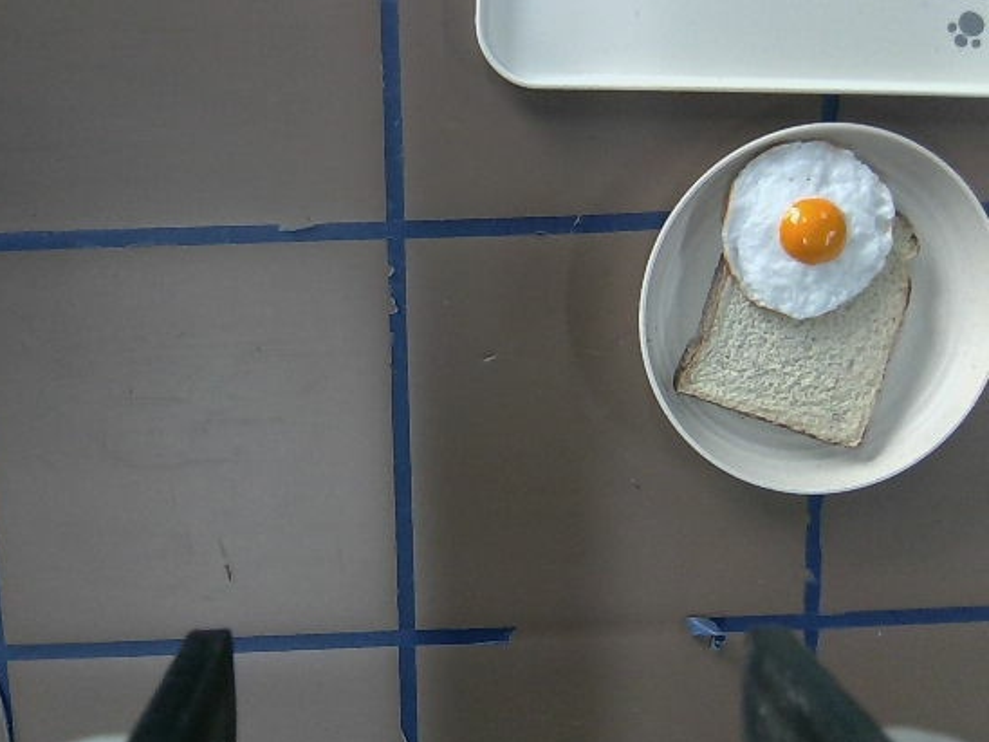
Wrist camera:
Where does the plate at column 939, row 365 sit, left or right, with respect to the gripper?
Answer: right
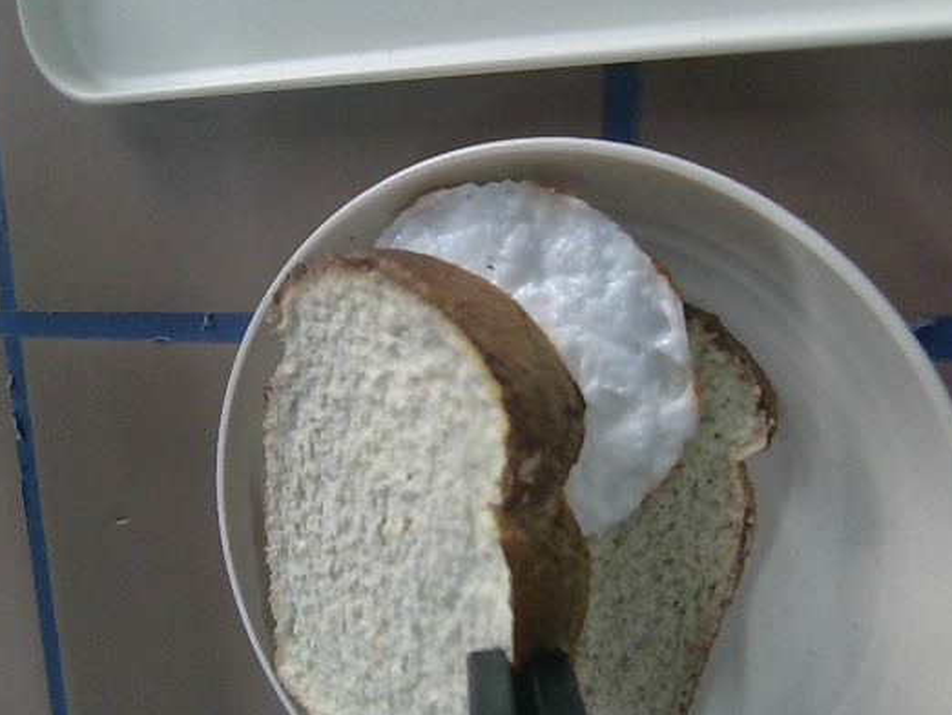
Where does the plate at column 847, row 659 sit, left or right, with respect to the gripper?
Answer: right
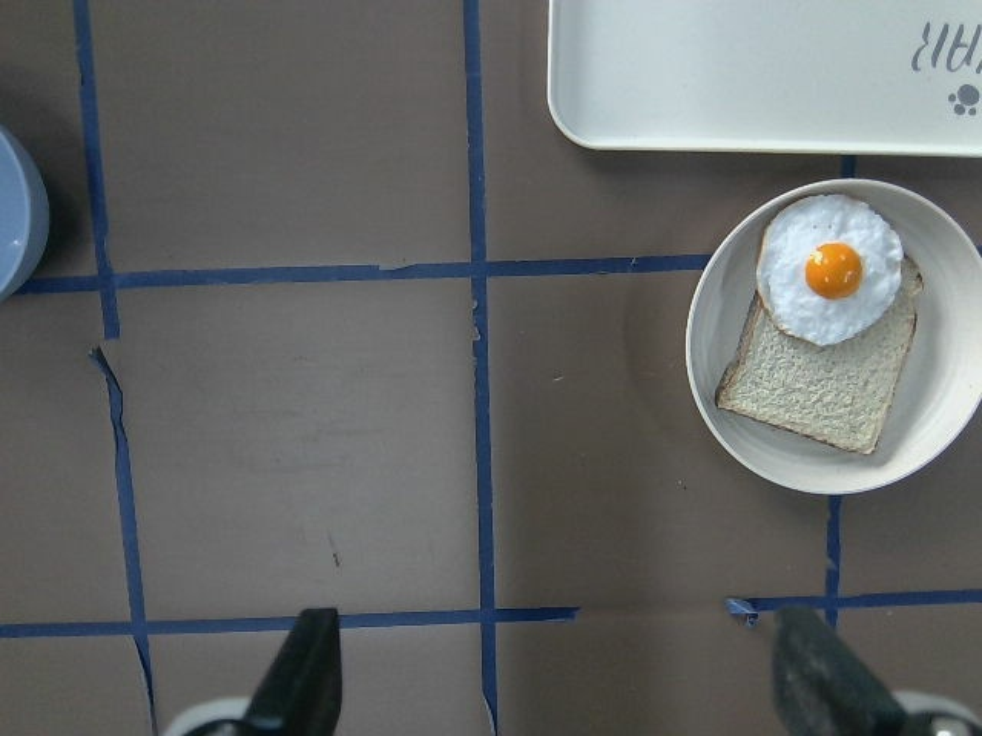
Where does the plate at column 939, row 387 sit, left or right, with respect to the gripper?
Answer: right
